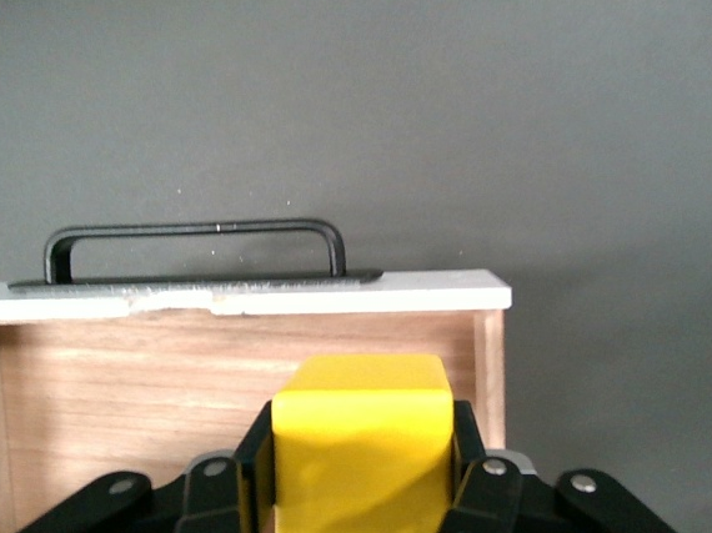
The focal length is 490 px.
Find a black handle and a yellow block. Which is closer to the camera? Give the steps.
Black handle: at (59, 246), depth ≈ 26.1 cm
Yellow block: at (362, 422), depth ≈ 13.1 cm
Comparison: 13.1 < 26.1
Closer: yellow block
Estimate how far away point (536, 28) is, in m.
0.383
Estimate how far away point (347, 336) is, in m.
0.293
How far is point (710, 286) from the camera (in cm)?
40.4
